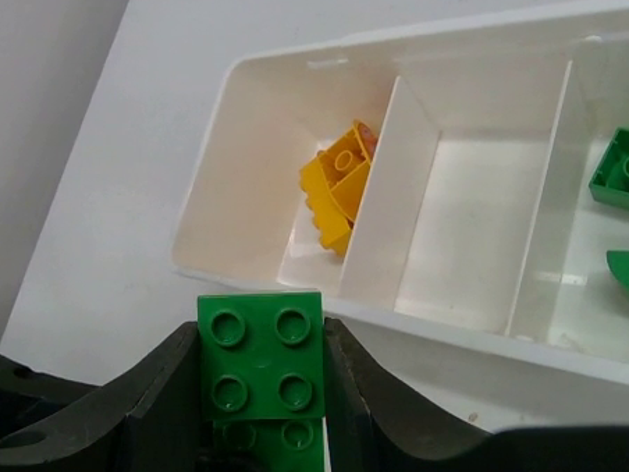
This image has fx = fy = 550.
Q: Going by depth from the camera, is pixel 134,398 the nearer one relative to pixel 349,323? Answer yes or no.
A: yes
Q: What's the distance from my viewpoint to pixel 327,249?
A: around 37.2 cm
Q: Is pixel 178,467 nearer to the camera than pixel 131,184, or the other way round?
A: pixel 178,467
Q: depth check: pixel 195,389 beyond pixel 247,162? Answer yes or no.
A: no
Q: Estimate the real-world distance between pixel 195,389 and pixel 134,398.
A: around 3.7 cm
